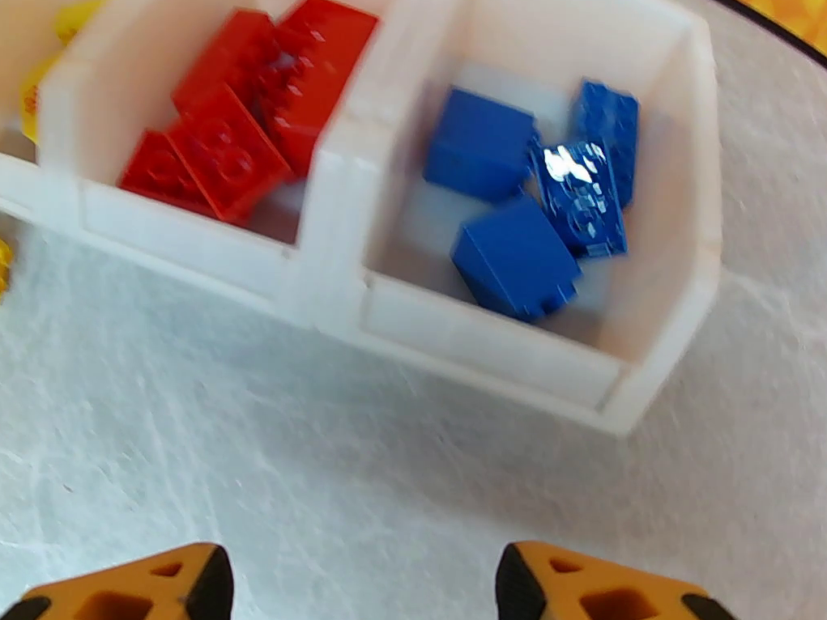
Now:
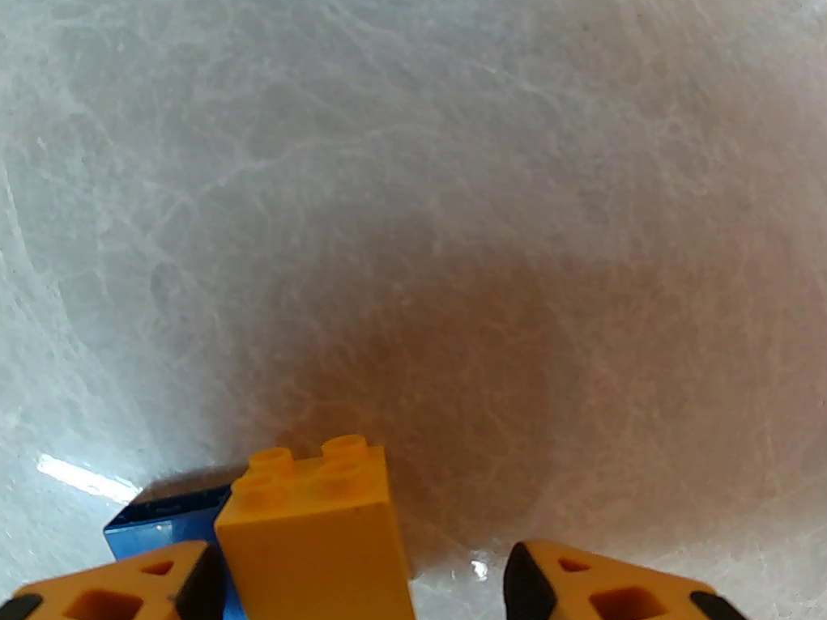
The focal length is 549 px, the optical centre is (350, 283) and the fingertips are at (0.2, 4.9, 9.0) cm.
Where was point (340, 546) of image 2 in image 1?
out of view
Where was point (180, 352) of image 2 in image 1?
out of view
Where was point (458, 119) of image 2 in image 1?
[504, 516]
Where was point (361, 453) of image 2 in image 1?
out of view
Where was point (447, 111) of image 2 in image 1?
[498, 511]
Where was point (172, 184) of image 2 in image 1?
[332, 532]
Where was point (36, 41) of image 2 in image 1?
[233, 404]
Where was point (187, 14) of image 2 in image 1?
[349, 423]
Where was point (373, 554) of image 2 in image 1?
out of view
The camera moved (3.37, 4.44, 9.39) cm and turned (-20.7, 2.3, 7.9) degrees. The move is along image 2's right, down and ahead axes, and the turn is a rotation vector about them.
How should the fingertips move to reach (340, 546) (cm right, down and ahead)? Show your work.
Same point in image 1: out of view, so can't triangulate
Estimated depth ≈ 8.4 cm
Right of the camera ≈ -0.2 cm
Down from the camera ≈ 4.4 cm
Offset = (right, down, depth) − fingertips = (-0.2, 4.4, 8.4) − (0.2, 4.9, 9.0) = (-0.4, -0.5, -0.6) cm
Would the fingertips close on that exact spot? yes
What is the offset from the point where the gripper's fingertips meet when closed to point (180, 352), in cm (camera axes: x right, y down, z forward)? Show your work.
Same point in image 1: out of view, so can't triangulate
Estimated depth ≈ 11.9 cm
Right of the camera ≈ -3.9 cm
Down from the camera ≈ 1.6 cm
Offset = (right, down, depth) − fingertips = (-3.9, 1.6, 11.9) − (0.2, 4.9, 9.0) = (-4.1, -3.3, 2.9) cm
Would the fingertips close on that exact spot? no
